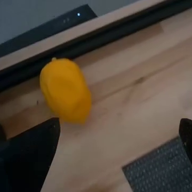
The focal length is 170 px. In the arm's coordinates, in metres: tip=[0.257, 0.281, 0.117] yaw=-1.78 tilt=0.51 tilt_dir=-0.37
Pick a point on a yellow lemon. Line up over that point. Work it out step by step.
Yellow lemon: at (65, 97)
Going straight down, the gripper lands at: (107, 126)
Offset right in the picture: about -0.048 m
Offset up in the picture: about 0.031 m
Picture right, in the arm's axes = (cos(yaw), sin(yaw)) = (cos(-1.78), sin(-1.78)) = (-0.208, -0.978)
Picture up, in the arm's axes = (-sin(yaw), cos(yaw)) = (0.978, -0.208)
Move = offset right * picture right + offset up * picture up = -0.048 * (-0.208, -0.978) + 0.031 * (0.978, -0.208) = (0.040, 0.040) m
New position = tip + move = (0.257, 0.281) + (0.040, 0.040) = (0.297, 0.321) m
Distance to move = sqrt(0.040^2 + 0.040^2) = 0.057 m
Lined up already (within 0.02 m)? 0.057 >= 0.02, so no
